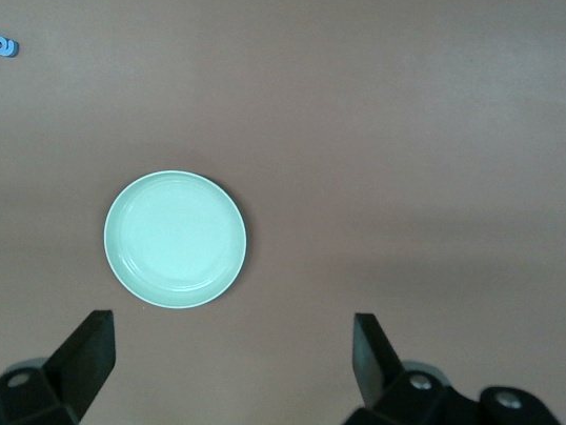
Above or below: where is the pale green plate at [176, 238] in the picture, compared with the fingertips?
In the picture, the pale green plate at [176, 238] is above the fingertips.
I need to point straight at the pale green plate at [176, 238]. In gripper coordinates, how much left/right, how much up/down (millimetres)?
You'd move 112 mm to the left and 81 mm down.
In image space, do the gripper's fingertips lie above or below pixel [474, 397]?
In the 2D image, the gripper's fingertips are above pixel [474, 397].
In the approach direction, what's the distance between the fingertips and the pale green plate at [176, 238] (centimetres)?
Estimated 41.6 cm.
